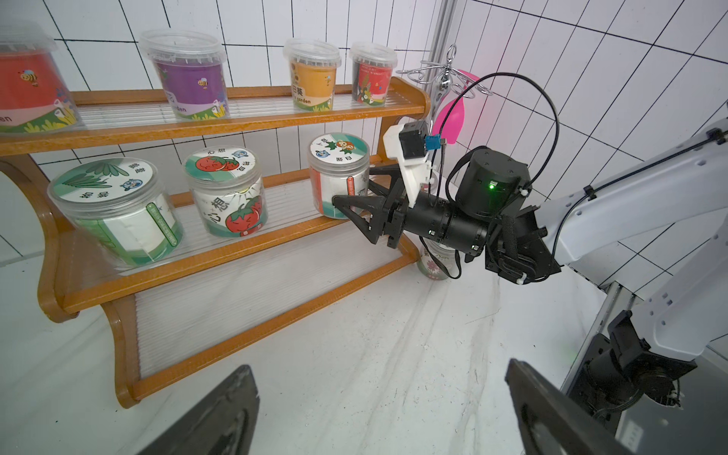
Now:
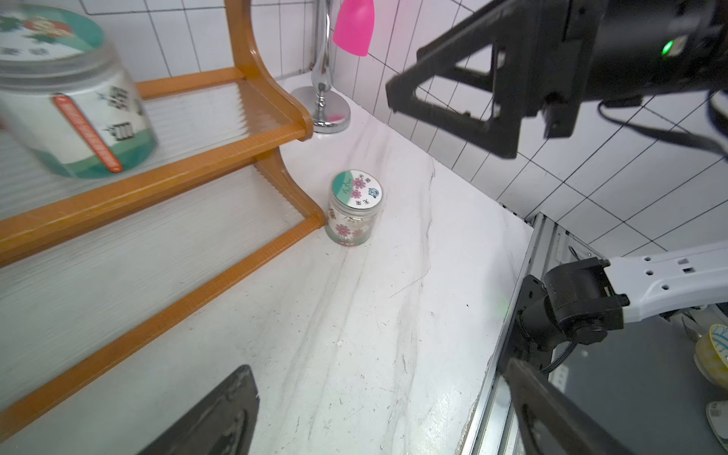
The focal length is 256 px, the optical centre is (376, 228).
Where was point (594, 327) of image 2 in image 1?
[657, 373]
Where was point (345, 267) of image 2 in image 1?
[431, 294]
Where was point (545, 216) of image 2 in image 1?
[621, 286]
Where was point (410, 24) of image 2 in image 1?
[490, 122]
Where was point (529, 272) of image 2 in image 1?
[600, 332]
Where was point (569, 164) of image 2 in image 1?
[641, 239]
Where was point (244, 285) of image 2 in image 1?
[362, 292]
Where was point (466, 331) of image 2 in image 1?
hidden
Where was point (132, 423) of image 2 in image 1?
[301, 357]
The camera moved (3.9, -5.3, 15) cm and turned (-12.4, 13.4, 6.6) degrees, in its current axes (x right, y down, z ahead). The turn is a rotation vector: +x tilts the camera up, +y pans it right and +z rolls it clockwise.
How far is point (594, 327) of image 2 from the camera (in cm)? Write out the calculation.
Match in image 1: (657, 373)
Lens distortion: small, but non-square pixels can throw off triangulation
Depth ≈ 30.7 cm
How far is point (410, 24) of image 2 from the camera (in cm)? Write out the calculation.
Match in image 1: (490, 122)
Lens distortion: small, but non-square pixels can throw off triangulation
Depth ≈ 54.8 cm
